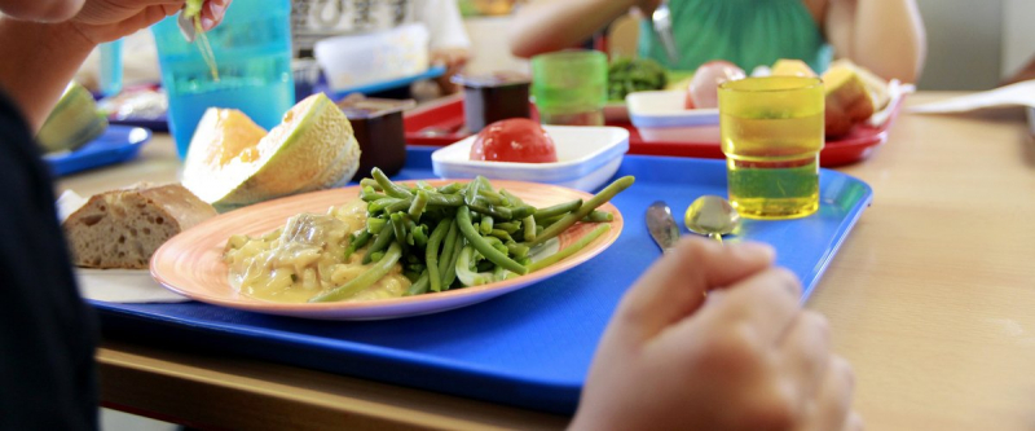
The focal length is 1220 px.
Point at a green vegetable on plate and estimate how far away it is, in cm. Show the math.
Position in the image: (462, 233)
Opposite edges: (348, 246), (612, 218)
Span in pixels = sqrt((612 - 348)^2 + (246 - 218)^2) = 265 px
Physical span: about 13.7 cm
Depth = focal length * physical span / span in pixels = 1220 * 13.7 / 265 = 63.1 cm
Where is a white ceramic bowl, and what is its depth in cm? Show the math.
Position in the image: (568, 170)
Opposite edges: (434, 167), (628, 149)
Span in pixels = sqrt((628 - 434)^2 + (167 - 149)^2) = 195 px
Physical span: about 12.8 cm
Depth = focal length * physical span / span in pixels = 1220 * 12.8 / 195 = 80.1 cm
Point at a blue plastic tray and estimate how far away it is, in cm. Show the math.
Position in the image: (515, 322)
Opposite edges: (108, 335), (864, 206)
Span in pixels = sqrt((864 - 108)^2 + (335 - 206)^2) = 767 px
Physical span: about 35.8 cm
Depth = focal length * physical span / span in pixels = 1220 * 35.8 / 767 = 56.9 cm
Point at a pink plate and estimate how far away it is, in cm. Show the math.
Position in the image: (214, 285)
Opposite edges: (152, 265), (621, 231)
Span in pixels = sqrt((621 - 152)^2 + (265 - 231)^2) = 470 px
Physical span: about 24.7 cm
Depth = focal length * physical span / span in pixels = 1220 * 24.7 / 470 = 64.1 cm
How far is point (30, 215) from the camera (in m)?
0.35
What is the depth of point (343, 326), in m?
0.58
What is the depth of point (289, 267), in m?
0.61
